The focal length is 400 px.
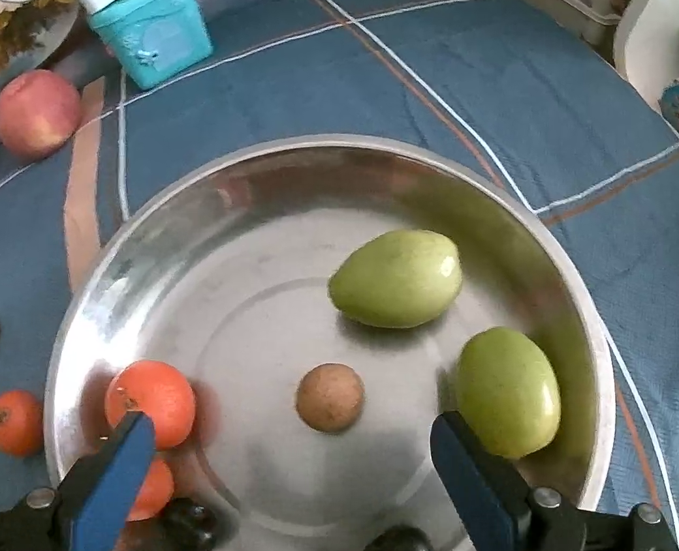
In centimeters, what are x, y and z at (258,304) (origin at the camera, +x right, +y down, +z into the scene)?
(-3.7, 1.3, 18.0)

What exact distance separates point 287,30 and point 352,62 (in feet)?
0.26

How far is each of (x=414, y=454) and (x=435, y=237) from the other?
0.277ft

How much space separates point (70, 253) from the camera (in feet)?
0.65

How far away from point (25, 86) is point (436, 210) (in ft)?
1.00

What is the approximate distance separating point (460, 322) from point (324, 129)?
5.12 inches

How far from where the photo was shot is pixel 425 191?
175mm

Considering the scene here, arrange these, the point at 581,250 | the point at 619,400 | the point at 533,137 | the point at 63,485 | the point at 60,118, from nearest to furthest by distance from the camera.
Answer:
1. the point at 63,485
2. the point at 619,400
3. the point at 581,250
4. the point at 533,137
5. the point at 60,118

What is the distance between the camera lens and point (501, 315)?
0.529ft

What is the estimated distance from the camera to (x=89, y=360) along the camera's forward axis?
0.501 ft

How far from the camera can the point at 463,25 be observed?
27.0 cm

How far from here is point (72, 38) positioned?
0.26m

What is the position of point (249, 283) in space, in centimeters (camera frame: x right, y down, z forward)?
(-4.2, 0.4, 18.4)

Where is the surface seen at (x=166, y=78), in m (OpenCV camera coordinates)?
(-0.132, -0.162, 0.271)

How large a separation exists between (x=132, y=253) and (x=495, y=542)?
179mm

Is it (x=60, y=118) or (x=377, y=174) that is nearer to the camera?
(x=377, y=174)

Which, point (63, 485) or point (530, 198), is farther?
point (530, 198)

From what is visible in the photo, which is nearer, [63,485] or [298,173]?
[63,485]

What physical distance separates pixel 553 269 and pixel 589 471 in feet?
0.25

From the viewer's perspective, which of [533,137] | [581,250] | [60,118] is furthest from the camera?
[60,118]

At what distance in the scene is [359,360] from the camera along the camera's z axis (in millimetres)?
165

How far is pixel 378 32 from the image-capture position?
26.8cm

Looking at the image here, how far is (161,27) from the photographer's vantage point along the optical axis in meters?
0.23
